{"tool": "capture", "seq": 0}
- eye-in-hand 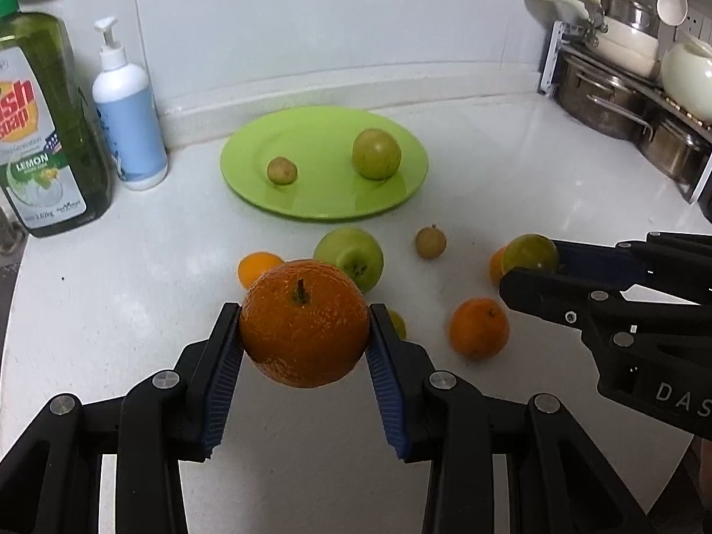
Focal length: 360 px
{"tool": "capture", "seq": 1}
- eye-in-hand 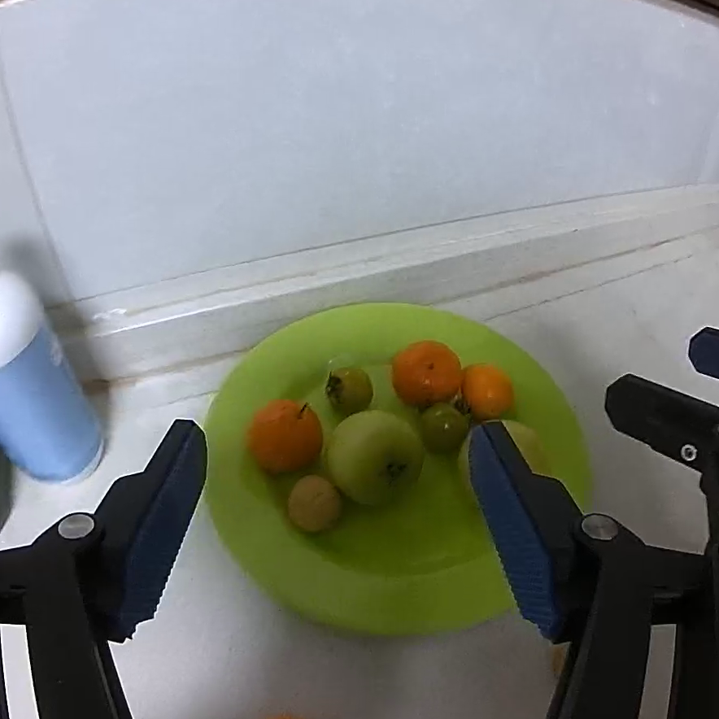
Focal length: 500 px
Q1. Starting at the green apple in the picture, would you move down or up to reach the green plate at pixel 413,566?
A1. down

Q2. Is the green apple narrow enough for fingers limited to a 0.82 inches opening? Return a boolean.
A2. False

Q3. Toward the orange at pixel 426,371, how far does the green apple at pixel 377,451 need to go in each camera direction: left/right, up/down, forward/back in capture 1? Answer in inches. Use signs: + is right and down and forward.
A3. [1.3, -1.3, 2.0]

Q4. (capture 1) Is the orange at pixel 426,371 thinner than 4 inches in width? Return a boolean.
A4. True

